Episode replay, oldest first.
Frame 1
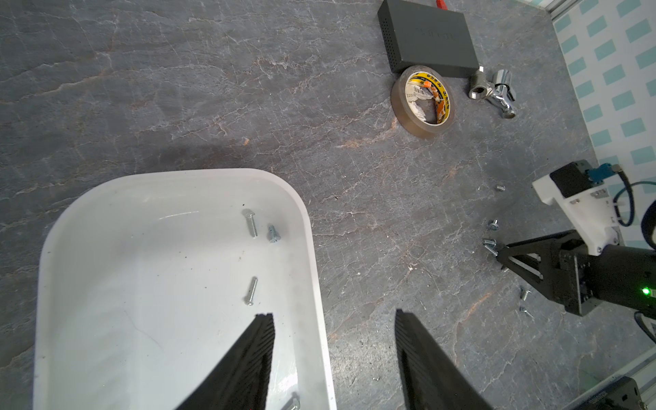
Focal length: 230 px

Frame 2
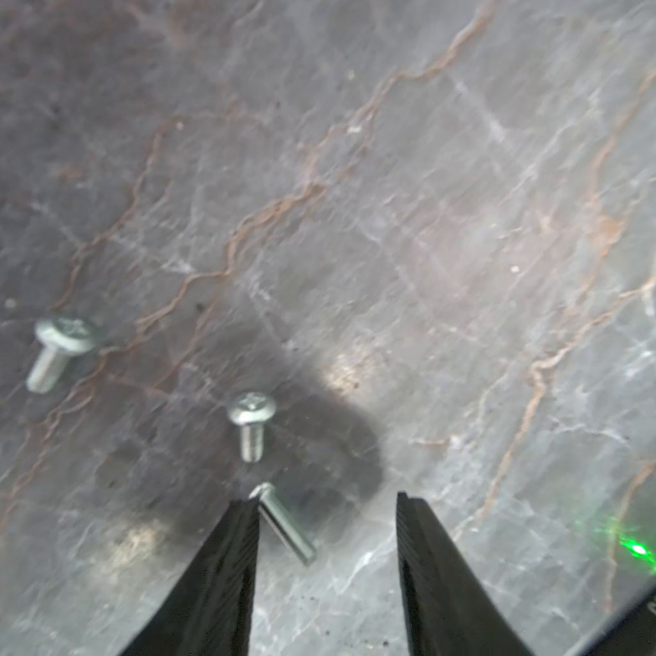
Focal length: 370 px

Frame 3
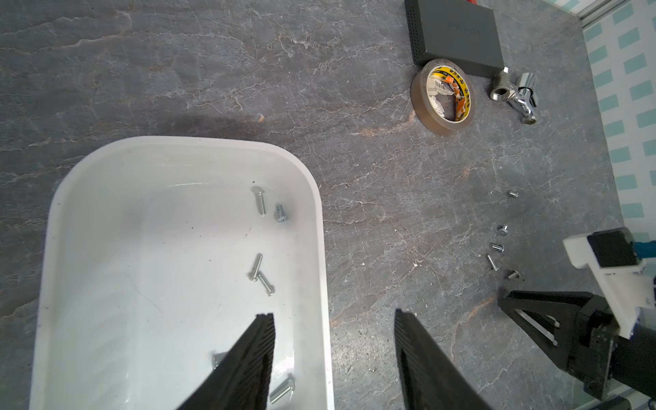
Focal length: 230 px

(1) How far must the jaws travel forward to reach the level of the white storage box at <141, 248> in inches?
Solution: about 3.6 in
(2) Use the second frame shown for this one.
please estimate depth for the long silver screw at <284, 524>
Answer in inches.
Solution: about 4.1 in
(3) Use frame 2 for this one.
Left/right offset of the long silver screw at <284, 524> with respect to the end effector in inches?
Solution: left 0.4 in
